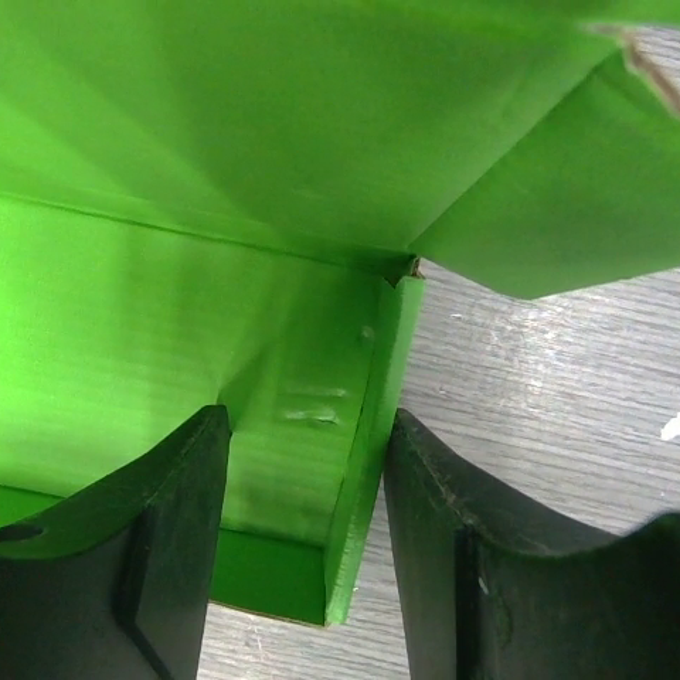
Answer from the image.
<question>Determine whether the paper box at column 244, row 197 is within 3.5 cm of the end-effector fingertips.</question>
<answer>no</answer>
